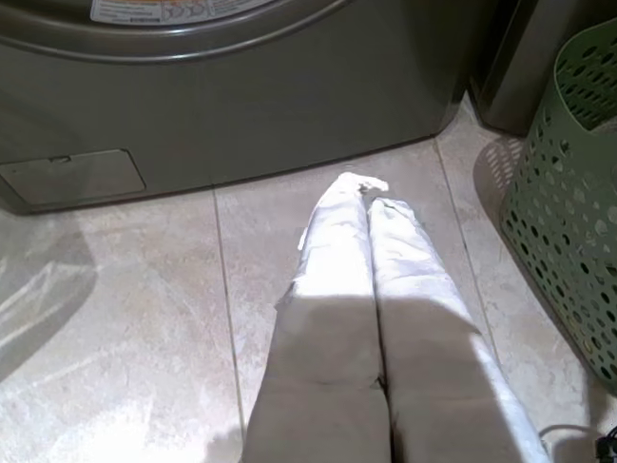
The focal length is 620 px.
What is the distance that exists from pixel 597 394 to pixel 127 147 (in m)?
0.647

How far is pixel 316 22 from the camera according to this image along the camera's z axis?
619 mm

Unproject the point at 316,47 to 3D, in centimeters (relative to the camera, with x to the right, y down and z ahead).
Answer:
(0.9, -19.3, 65.2)

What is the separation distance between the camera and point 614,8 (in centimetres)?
68.3

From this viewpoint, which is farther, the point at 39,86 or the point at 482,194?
the point at 482,194

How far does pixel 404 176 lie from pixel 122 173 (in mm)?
388

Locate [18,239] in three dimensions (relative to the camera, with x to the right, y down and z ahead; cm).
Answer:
(-39.6, 1.0, 84.4)

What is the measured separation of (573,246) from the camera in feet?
2.176

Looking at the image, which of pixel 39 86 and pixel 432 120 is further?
pixel 432 120

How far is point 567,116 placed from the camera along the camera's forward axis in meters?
0.568

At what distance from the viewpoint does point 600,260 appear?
0.625 metres

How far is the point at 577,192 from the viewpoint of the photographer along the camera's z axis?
2.002 feet

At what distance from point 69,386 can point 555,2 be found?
724 millimetres

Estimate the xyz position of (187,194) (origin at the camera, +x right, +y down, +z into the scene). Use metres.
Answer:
(-0.169, -0.052, 0.873)

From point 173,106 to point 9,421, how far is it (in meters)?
0.431

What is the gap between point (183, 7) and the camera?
1.957 ft

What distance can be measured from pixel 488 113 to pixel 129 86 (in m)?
0.504

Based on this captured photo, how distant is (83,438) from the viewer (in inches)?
29.03

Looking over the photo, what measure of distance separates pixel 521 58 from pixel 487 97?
111 millimetres

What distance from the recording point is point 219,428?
74.3 centimetres
